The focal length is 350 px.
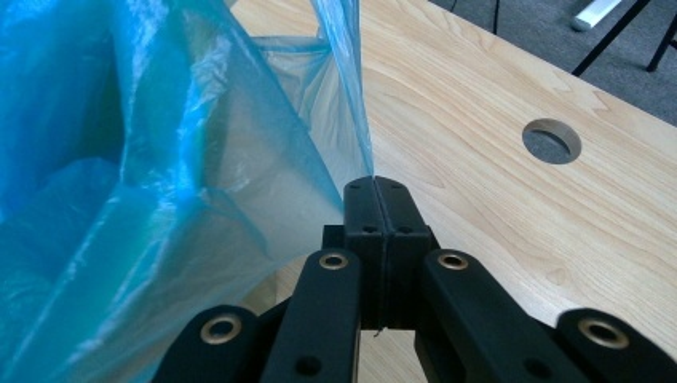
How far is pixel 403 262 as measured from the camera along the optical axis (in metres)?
0.080

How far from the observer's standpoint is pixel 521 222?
0.900ft

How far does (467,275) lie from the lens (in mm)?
68

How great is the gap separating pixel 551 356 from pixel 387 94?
1.041 feet

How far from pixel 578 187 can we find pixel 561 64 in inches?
43.67

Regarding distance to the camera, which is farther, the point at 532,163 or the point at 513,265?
the point at 532,163

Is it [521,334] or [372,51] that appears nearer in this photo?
[521,334]

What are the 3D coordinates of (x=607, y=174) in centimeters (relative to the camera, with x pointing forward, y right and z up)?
(29.0, 22.7, 1.4)

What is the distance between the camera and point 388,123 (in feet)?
1.069

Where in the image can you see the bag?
(360, 120)

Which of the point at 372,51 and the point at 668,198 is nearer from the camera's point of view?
the point at 668,198

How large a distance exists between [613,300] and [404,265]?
0.824ft

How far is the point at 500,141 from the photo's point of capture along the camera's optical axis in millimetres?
311

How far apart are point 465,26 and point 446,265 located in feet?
1.270

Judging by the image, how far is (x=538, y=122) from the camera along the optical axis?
0.319 m

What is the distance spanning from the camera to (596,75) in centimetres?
112.3

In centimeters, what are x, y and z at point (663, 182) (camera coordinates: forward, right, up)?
(28.4, 26.8, 0.7)

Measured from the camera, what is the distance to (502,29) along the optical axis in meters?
1.246
